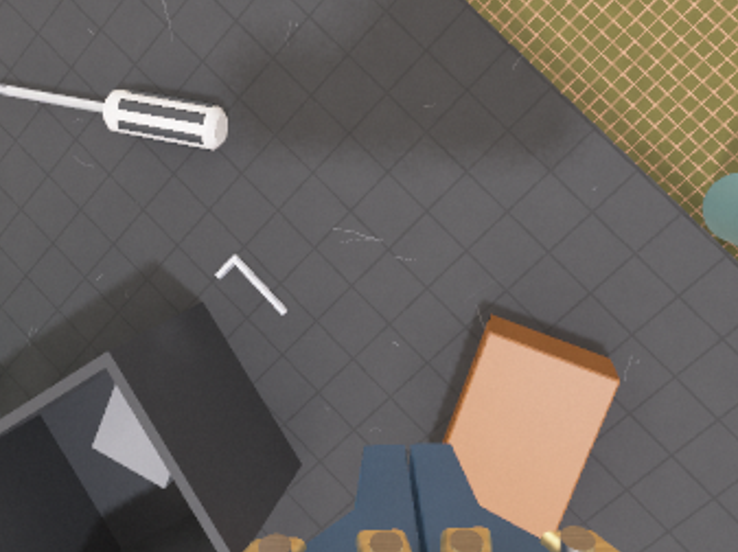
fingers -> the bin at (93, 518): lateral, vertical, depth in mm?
150 mm left / 198 mm down / 212 mm forward

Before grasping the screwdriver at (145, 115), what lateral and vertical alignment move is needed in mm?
105 mm left / 24 mm up

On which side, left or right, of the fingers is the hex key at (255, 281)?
Left

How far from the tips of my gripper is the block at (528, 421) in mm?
194 mm

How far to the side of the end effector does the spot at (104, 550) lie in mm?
143 mm left

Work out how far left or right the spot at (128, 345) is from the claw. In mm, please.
101 mm left

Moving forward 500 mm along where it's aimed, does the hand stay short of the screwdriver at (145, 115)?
Nope

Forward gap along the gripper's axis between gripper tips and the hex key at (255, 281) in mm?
222 mm

